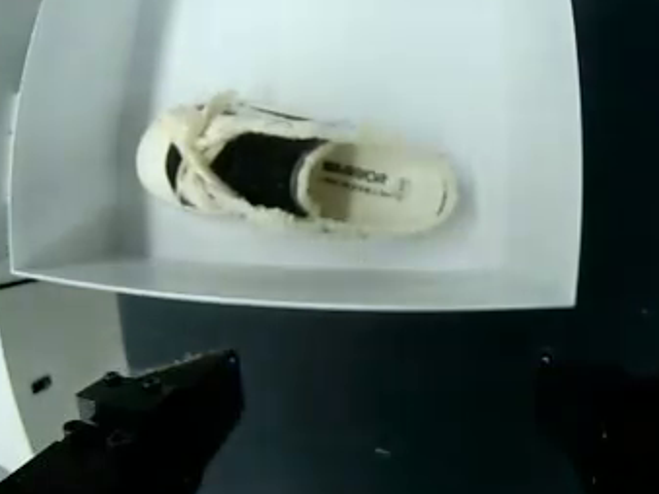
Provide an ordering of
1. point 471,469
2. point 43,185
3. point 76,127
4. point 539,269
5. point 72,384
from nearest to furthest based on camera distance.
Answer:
point 539,269 → point 43,185 → point 76,127 → point 471,469 → point 72,384

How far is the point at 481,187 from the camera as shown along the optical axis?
1.073 ft

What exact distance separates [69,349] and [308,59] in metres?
0.79

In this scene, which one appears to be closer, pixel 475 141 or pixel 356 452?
pixel 475 141

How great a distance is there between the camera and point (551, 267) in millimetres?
221

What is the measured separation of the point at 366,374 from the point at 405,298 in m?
0.15

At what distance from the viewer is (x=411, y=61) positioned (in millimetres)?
324

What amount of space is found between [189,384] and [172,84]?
13.83 inches

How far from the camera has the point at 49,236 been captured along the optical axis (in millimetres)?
282

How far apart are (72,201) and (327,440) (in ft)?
1.04

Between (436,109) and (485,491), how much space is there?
1.245ft

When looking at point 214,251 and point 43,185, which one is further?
point 214,251

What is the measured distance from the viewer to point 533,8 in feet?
0.75

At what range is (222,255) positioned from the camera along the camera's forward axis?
1.184ft

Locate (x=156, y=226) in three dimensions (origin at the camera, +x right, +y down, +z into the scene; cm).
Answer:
(-16.6, -1.7, 36.8)

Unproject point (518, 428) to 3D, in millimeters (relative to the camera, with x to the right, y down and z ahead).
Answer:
(175, 181, 340)

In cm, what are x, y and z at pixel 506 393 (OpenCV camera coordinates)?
(15.9, 14.0, 33.9)

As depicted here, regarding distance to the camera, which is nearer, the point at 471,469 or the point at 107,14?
the point at 107,14

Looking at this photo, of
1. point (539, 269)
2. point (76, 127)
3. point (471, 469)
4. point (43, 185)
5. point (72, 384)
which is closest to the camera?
point (539, 269)

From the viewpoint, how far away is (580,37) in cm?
30.1

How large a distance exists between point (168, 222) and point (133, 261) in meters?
0.05

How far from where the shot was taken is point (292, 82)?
34.0cm

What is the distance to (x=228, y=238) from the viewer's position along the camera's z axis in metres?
0.36
